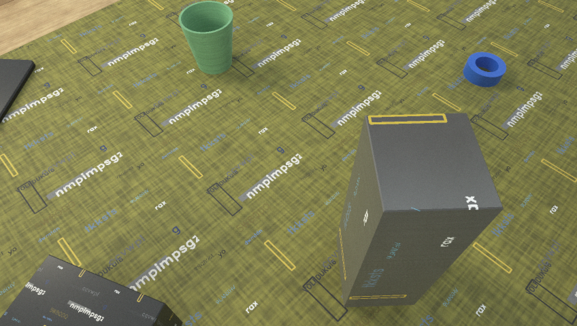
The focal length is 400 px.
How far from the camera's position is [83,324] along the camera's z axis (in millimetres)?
315

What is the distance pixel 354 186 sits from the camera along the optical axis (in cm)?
31.0

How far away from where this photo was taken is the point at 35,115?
0.532 metres

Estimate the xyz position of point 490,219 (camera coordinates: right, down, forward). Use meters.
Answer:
(0.120, 0.033, 0.236)

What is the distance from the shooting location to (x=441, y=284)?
401 millimetres

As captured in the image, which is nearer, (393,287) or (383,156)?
(383,156)

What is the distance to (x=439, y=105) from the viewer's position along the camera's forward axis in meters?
0.541

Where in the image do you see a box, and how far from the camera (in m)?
(411, 206), 0.226 m

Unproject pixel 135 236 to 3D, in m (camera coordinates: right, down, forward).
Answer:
(-0.166, 0.080, 0.431)

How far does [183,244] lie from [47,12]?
5.957 feet

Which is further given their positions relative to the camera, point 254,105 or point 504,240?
point 254,105

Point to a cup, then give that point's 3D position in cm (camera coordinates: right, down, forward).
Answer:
(212, 43), at (-10.0, -15.8, 52.2)

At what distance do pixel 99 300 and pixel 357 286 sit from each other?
21.4 centimetres

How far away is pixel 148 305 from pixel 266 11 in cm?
50.7

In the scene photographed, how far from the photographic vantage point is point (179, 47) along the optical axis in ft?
2.003

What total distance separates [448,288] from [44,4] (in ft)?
6.808

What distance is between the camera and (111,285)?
1.092 ft

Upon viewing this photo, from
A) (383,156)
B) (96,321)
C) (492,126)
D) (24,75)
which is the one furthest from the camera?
(24,75)

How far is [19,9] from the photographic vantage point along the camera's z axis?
1.780 meters
